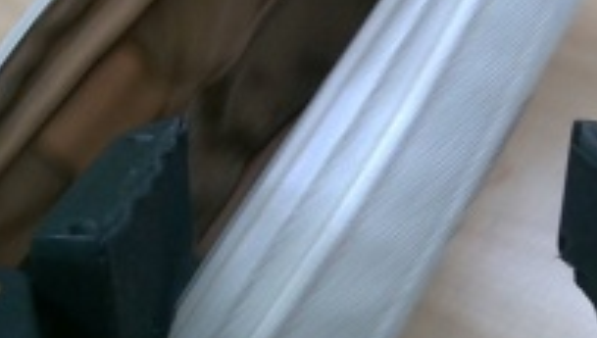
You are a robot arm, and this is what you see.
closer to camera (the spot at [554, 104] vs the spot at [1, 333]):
spot at [1, 333]
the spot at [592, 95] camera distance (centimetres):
19.9
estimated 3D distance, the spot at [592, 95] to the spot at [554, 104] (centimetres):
1.2
